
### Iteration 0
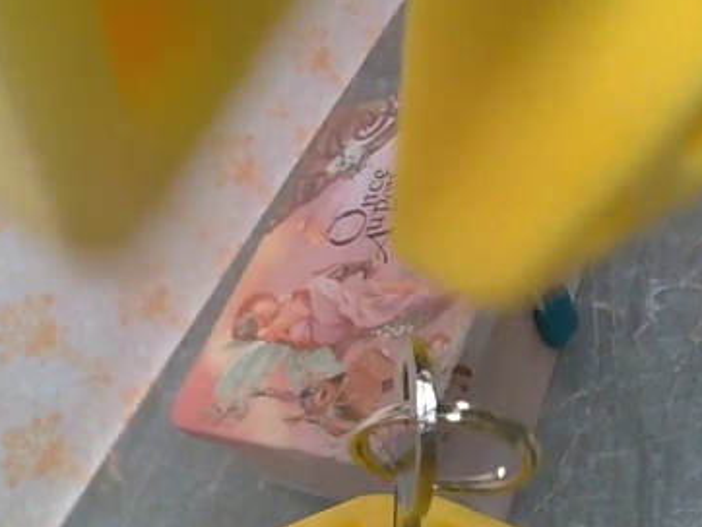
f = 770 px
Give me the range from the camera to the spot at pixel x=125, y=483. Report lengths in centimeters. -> 55.9 cm.

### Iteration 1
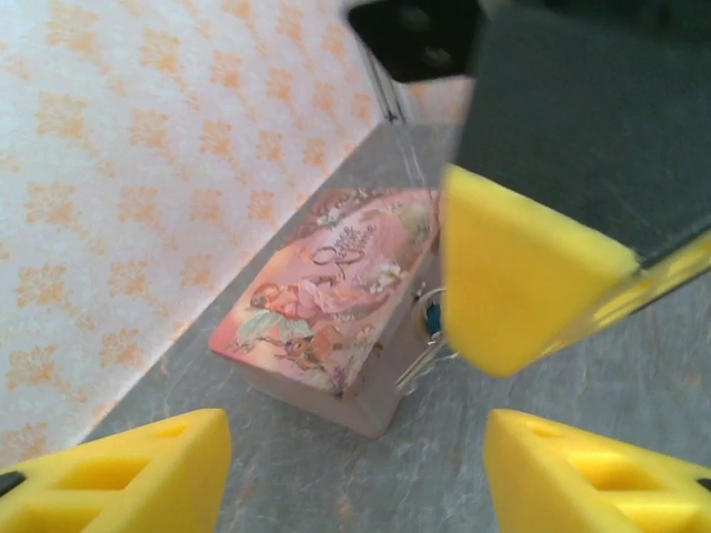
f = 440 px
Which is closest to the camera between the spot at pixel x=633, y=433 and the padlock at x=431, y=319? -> The spot at pixel x=633, y=433.
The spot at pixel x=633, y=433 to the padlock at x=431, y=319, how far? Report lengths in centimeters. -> 17.8 cm.
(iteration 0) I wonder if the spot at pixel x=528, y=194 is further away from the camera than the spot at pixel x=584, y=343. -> Nope.
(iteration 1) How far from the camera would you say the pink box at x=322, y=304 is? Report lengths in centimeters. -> 40.4 cm.
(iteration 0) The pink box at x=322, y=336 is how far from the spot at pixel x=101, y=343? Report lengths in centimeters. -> 28.7 cm.
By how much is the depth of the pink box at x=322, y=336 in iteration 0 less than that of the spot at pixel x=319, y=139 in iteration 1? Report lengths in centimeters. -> 36.1 cm.
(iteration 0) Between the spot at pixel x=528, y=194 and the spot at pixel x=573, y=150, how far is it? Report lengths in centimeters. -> 0.6 cm.
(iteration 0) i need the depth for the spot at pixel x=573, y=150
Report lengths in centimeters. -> 6.7 cm.
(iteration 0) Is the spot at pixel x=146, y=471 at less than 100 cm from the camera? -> Yep.
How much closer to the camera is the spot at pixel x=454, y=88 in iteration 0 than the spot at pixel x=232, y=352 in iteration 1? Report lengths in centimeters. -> 33.3 cm.
